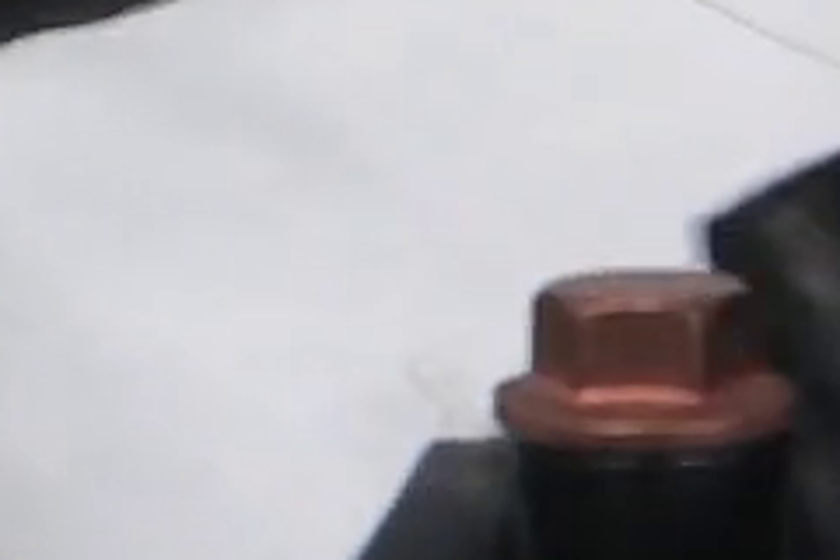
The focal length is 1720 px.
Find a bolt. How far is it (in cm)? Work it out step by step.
Pixel: (645, 358)
Endpoints: (533, 360), (764, 360)
Size in the image = 764 − 533 = 231 px
True size ≈ 1.6 cm
Depth = focal length × true size ÷ size in the image = 1720 × 1.6 ÷ 231 = 11.9 cm
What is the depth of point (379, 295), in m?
0.540
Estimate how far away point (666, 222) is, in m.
0.617
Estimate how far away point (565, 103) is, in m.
0.668
